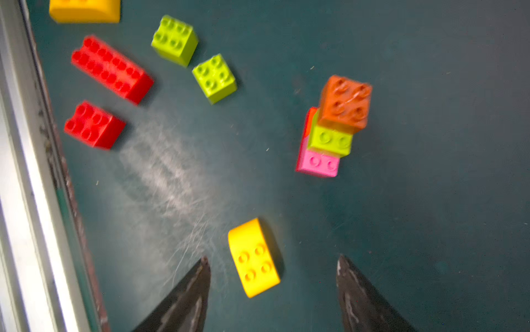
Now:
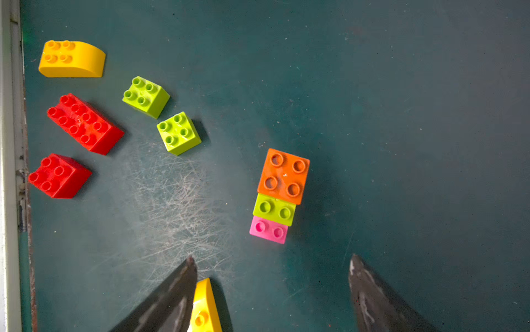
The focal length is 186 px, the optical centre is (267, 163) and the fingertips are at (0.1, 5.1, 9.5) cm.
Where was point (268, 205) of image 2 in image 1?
[327, 135]
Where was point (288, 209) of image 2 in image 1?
[346, 138]
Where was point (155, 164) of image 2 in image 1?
[191, 114]
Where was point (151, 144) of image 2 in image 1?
[184, 92]
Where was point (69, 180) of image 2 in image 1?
[107, 129]
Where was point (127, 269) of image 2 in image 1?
[176, 215]
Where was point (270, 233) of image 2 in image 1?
[324, 166]
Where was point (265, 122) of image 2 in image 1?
[299, 69]
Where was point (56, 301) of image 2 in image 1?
[110, 248]
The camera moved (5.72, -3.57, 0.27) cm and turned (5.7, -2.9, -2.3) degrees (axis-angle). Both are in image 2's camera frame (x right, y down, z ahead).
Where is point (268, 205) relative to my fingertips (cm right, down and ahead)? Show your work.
Same point in image 1: (327, 135)
Lens distortion: small
Corrected for the turn = (327, 135) rotated by (-5.7, 2.9, 2.3) degrees = (338, 156)
Shift in x = 338 - 268 = 70 px
Pixels from centre = 338 - 267 = 71 px
Depth = (focal length × move right - pixels from centre × move ahead) / shift = (186 × 5.72 - 71 × 0.27) / 70 = (1063.92 - 19.17) / 70 = 1044.75 / 70 = 14.9 cm
Right of the camera ≈ 0.1 cm
Down from the camera ≈ 3.1 cm
From the fingertips = (right, down, depth) - fingertips = (0.1, 3.1, 14.9) - (0.1, 5.1, 9.5) = (0.0, -2.0, 5.4) cm
Between the fingers? no
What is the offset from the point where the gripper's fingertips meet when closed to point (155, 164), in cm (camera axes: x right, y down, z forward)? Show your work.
Same point in image 1: (191, 114)
Lens distortion: small
Corrected for the turn = (191, 114) rotated by (-5.7, 2.9, 2.3) degrees = (205, 131)
Shift in x = 205 - 155 = 50 px
Pixels from centre = 205 - 267 = -62 px
Depth = (focal length × move right - pixels from centre × move ahead) / shift = (186 × 5.72 - (-62) × 0.27) / 50 = (1063.92 - (-16.74)) / 50 = 1080.66 / 50 = 21.6 cm
Right of the camera = (x - centre x) × depth / focal length = (155 - 267) × 21.6 / 186 = -13.0 cm
Down from the camera = (y - centre y) × depth / focal length = (164 - 163) × 21.6 / 186 = 0.1 cm
From the fingertips = (right, down, depth) - fingertips = (-13.0, 0.1, 21.6) - (0.1, 5.1, 9.5) = (-13.1, -5.0, 12.1) cm
Between the fingers? no
